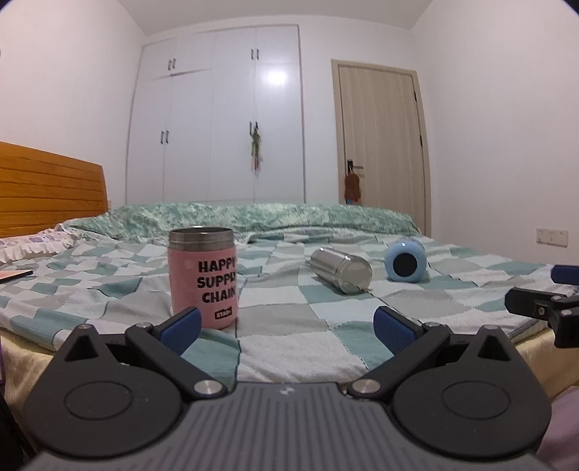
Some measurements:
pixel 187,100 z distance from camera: 2.19 m
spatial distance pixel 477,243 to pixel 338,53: 2.16 m
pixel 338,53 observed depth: 2.17 m
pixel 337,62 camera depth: 2.18 m
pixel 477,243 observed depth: 1.70 m
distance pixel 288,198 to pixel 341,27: 1.97 m
